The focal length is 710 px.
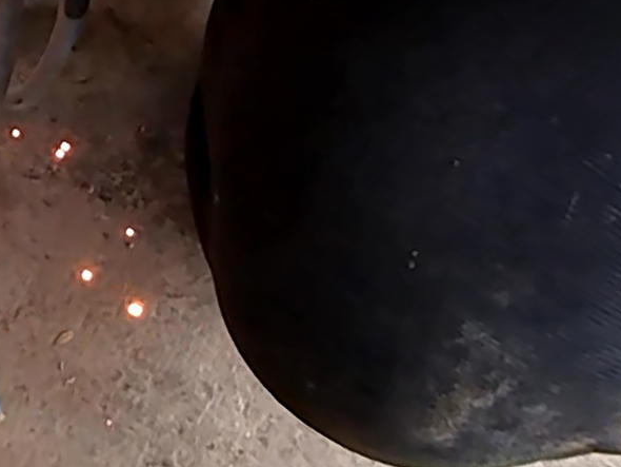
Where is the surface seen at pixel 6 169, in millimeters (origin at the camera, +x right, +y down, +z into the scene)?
(-248, -52, 546)

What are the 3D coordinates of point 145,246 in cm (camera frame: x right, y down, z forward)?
(-12.7, 1.0, 53.0)

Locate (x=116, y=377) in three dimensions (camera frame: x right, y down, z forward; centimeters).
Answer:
(-13.4, 9.9, 47.2)

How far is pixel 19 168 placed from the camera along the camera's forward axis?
54.9cm

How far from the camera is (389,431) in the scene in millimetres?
136

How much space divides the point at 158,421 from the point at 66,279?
129mm

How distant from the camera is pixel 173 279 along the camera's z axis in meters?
0.518

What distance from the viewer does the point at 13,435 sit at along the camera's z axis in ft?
1.440

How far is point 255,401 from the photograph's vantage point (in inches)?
18.78

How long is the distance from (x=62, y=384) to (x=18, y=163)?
0.641ft

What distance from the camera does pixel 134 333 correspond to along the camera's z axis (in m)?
0.491

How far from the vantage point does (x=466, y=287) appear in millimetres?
118

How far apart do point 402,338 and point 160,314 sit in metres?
0.399

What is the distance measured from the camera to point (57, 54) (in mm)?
424

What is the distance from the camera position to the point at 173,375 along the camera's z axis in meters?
0.479

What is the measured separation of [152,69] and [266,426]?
33.6cm

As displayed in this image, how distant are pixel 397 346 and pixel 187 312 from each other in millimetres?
395

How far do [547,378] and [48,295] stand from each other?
1.436 ft
